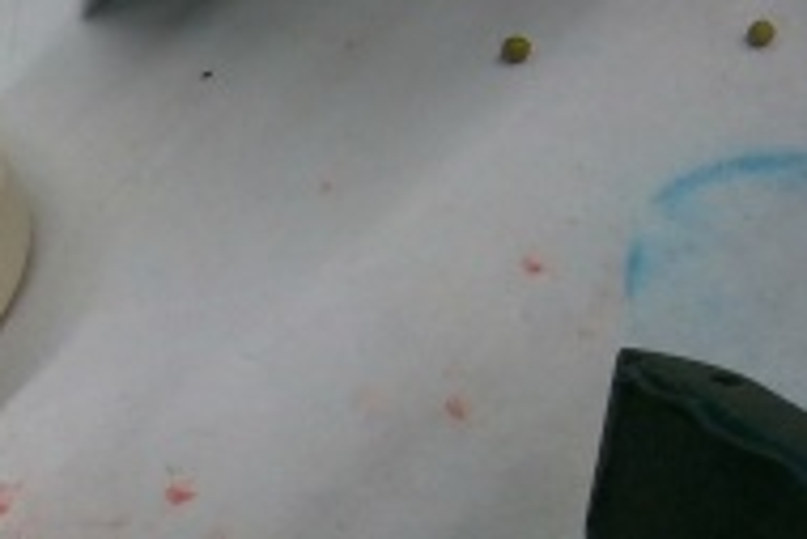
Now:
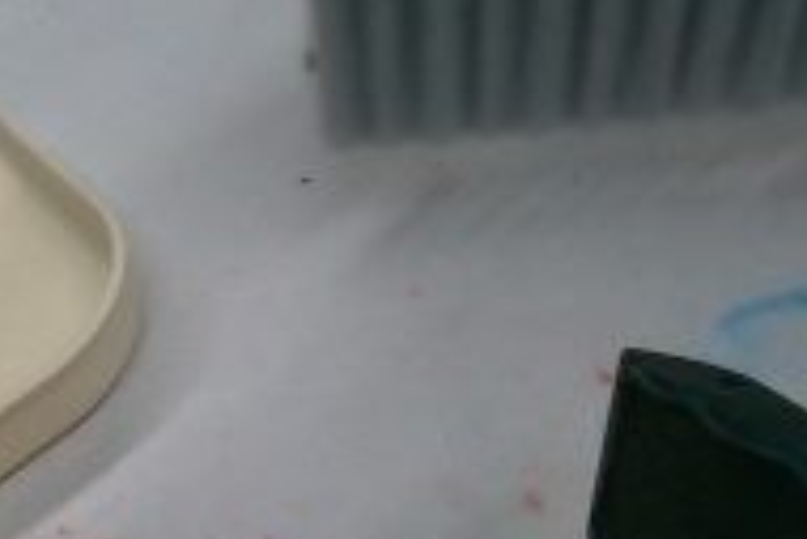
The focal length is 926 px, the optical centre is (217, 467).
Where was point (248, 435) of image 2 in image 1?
[148, 358]
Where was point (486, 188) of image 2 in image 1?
[400, 67]
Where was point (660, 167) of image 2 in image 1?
[590, 28]
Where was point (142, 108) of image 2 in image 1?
[31, 7]
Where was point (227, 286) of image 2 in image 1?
[124, 197]
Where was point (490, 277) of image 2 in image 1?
[406, 165]
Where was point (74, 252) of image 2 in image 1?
out of view
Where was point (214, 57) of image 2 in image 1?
out of view
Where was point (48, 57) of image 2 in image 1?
out of view
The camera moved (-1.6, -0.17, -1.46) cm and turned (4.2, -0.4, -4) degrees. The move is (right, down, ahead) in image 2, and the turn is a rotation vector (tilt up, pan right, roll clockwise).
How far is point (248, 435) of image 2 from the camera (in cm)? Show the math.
In image 1: (148, 358)
Lens distortion: small
With the camera's turn undone = (148, 358) rotated by (-4.2, 0.4, 4) degrees = (160, 422)
Shift in x = 160 - 248 = -88 px
Pixels from centre = 160 - 217 = -57 px
Depth = (focal length * move right - pixels from centre * move ahead) / shift = (926 * (-1.6) - (-57) * (-1.46)) / (-88) = (-1481.6 - 83.22) / (-88) = -1564.82 / (-88) = 17.8 cm
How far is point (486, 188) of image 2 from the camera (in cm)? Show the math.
In image 1: (400, 67)
Lens distortion: small
With the camera's turn undone = (400, 67) rotated by (-4.2, 0.4, 4) degrees = (426, 158)
Shift in x = 426 - 486 = -60 px
Pixels from centre = 426 - 217 = 209 px
Depth = (focal length * move right - pixels from centre * move ahead) / shift = (926 * (-1.6) - 209 * (-1.46)) / (-60) = (-1481.6 - (-305.14)) / (-60) = -1176.46 / (-60) = 19.6 cm
